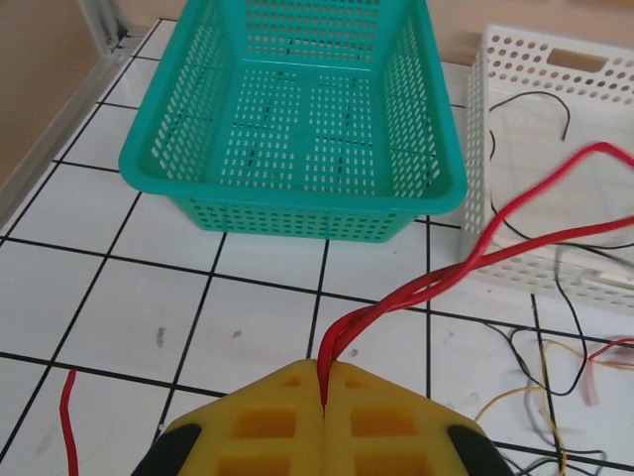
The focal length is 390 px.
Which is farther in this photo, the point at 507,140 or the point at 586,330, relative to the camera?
the point at 507,140

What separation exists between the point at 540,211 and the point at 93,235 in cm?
45.8

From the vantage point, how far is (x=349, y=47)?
51.2cm

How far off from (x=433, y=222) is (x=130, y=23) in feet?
1.79

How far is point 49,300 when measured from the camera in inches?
13.12

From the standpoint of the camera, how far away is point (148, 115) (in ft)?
1.04

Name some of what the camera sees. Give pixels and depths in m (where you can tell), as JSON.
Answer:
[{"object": "teal basket", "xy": [297, 129], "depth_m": 0.464}, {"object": "doubled red cable", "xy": [396, 297]}, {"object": "short red strand", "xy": [67, 421]}]

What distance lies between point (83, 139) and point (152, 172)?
0.20 meters

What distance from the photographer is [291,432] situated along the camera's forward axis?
7.5cm

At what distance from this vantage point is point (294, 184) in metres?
0.42

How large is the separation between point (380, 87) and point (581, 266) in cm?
32.5

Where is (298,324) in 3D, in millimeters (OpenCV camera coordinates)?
(-14, 72, 337)

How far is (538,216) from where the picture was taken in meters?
0.42

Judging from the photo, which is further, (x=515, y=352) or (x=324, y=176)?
(x=324, y=176)

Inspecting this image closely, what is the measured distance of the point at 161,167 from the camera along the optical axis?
32.6cm

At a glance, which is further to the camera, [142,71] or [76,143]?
[142,71]

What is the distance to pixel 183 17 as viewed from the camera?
0.40 meters

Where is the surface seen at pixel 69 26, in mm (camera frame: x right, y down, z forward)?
(-330, -287, 521)
